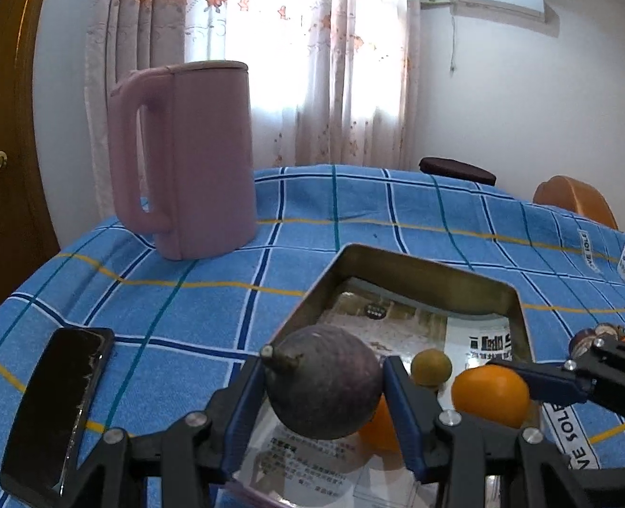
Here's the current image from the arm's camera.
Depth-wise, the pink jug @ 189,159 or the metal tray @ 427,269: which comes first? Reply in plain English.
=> Comparing how far the pink jug @ 189,159 and the metal tray @ 427,269 are from the camera, the nearer is the metal tray.
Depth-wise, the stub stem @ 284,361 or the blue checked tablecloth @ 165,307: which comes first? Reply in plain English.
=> Comparing how far the stub stem @ 284,361 and the blue checked tablecloth @ 165,307 are from the camera, the nearer is the stub stem.
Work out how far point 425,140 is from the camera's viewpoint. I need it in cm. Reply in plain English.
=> The range from the camera to point 425,140 is 233.3 cm.
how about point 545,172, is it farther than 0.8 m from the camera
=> yes
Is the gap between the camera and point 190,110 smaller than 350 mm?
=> yes
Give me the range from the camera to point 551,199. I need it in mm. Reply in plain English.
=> From the lens, point 551,199 is about 1316 mm away.
